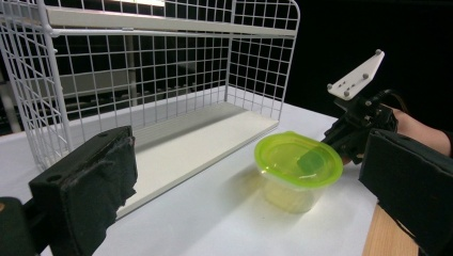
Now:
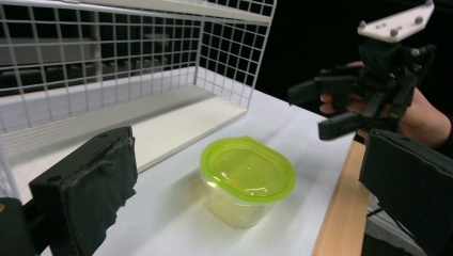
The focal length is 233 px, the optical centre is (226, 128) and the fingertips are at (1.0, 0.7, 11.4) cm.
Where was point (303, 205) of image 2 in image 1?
[354, 192]
